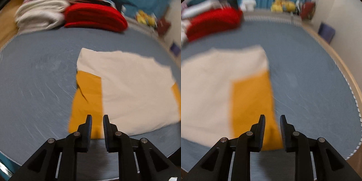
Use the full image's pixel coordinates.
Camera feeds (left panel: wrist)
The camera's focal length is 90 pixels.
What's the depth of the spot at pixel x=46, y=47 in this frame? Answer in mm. 447 millimeters
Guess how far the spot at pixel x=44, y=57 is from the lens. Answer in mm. 393 millimeters
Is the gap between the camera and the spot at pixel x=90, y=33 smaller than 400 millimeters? No
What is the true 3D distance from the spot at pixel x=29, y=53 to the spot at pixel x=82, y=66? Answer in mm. 401 millimeters
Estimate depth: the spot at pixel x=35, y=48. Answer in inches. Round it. 17 inches
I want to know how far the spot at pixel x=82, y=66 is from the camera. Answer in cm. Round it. 33 centimeters
